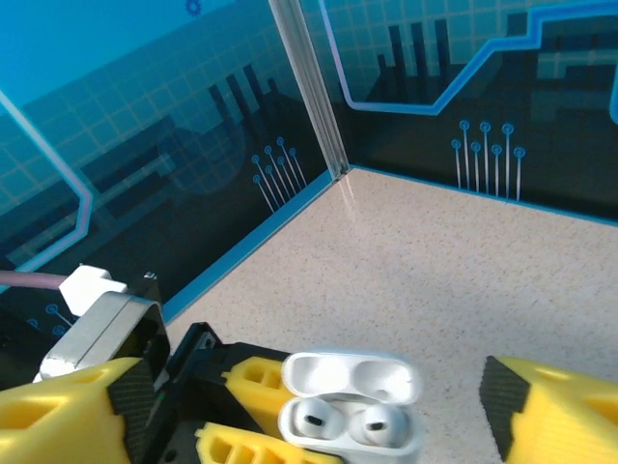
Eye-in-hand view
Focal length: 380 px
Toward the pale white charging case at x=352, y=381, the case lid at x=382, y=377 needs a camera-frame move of 1.2 cm to the left, 0.2 cm down and 0.2 cm forward.
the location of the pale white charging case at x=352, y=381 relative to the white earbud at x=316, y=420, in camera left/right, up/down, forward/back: 1.6 cm to the right, 1.5 cm up and 0.3 cm forward
